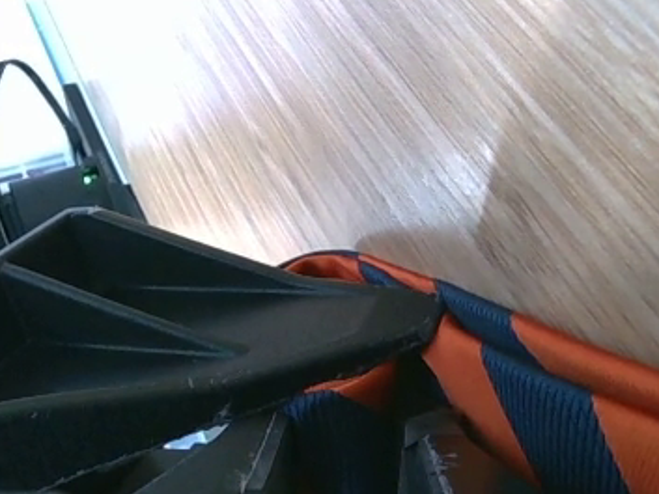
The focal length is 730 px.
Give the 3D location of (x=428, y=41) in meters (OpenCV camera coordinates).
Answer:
(0.015, -0.031, 0.114)

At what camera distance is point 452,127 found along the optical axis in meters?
0.115

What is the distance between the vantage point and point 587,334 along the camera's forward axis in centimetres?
9.9

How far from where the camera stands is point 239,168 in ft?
0.769

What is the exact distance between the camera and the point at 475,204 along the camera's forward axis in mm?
115

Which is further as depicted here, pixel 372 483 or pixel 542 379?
pixel 372 483

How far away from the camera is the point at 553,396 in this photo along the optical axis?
0.319 feet

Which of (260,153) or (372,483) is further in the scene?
(260,153)

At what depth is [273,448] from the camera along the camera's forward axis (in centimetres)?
10.1

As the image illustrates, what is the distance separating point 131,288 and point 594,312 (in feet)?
0.310

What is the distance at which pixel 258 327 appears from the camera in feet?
0.427

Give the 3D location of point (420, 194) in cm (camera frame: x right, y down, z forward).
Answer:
(1.6, -0.9, 13.1)

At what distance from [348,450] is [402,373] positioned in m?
0.017

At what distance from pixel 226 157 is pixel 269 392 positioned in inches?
5.53

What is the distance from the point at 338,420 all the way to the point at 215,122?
14.4cm

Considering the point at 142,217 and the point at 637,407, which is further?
the point at 142,217

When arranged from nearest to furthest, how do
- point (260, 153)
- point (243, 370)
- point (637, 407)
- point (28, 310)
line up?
point (637, 407)
point (243, 370)
point (28, 310)
point (260, 153)

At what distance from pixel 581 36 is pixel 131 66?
30.3 cm

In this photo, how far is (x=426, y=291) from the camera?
0.432ft

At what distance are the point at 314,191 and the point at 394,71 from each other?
0.058 m

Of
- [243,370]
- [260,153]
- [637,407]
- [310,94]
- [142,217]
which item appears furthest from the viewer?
[142,217]

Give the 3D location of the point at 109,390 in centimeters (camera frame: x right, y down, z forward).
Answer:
(-3.3, 2.2, 10.9)

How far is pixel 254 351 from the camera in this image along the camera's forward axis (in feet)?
0.402
